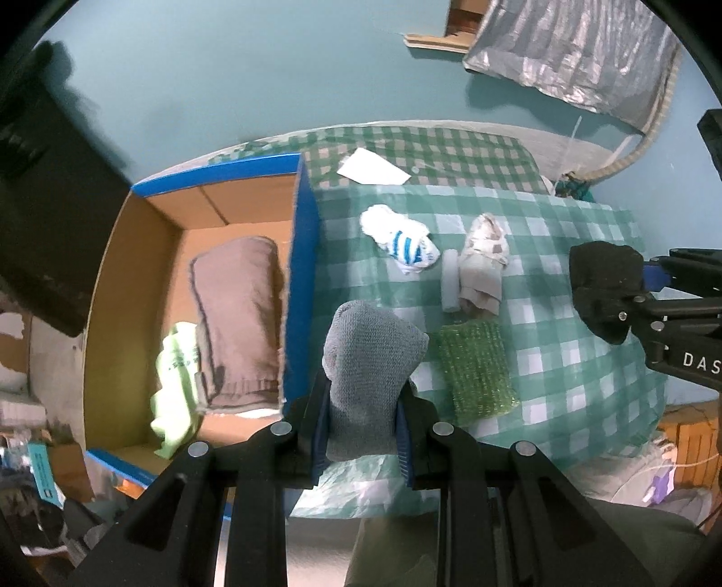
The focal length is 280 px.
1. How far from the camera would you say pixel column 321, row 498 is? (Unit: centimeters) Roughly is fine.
23 cm.
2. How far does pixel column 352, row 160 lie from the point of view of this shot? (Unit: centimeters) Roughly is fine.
75 cm.
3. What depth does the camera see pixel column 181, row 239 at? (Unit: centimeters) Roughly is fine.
32 cm.
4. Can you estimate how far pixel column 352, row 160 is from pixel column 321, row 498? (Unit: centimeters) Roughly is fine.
81 cm.
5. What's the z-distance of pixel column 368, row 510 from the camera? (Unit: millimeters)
228 mm.
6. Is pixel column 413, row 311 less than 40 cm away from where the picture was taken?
Yes.
